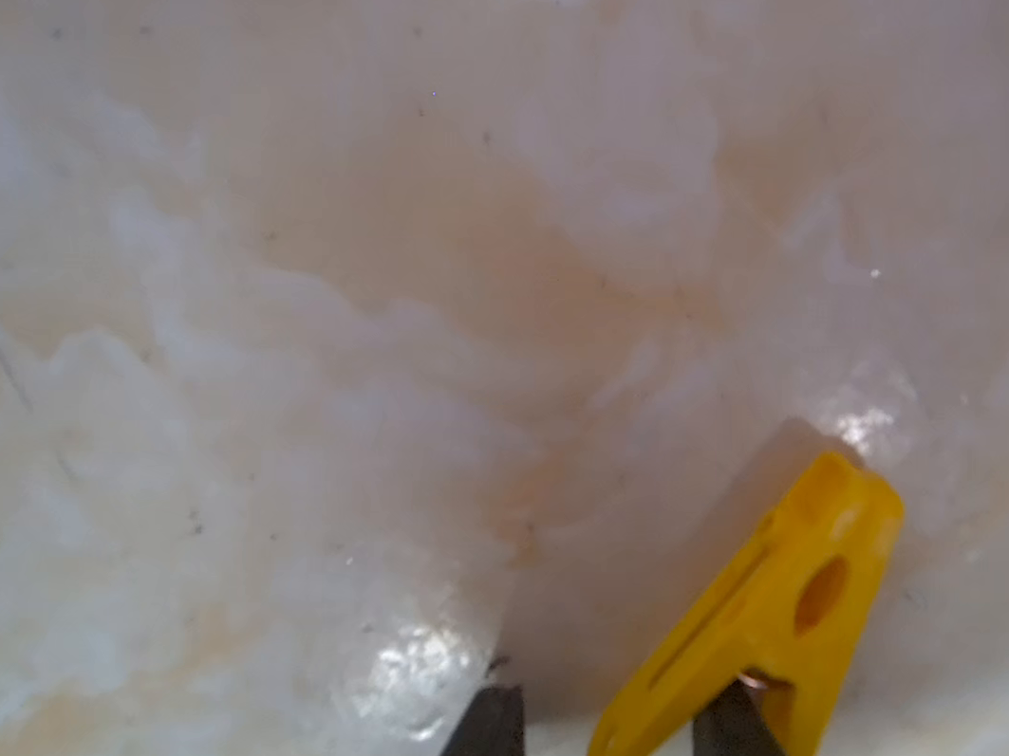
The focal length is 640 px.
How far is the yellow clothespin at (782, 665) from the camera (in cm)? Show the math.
Real size ≈ 2.5 cm
Edge pixels: (700, 597), (833, 707)
Apparent size = √((833 − 700)² + (707 − 597)²) = 173 px
Depth = focal length × real size ÷ apparent size = 640 × 2.5 ÷ 173 = 9.2 cm
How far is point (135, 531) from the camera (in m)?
0.095
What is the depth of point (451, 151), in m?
0.084
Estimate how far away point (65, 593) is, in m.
0.098
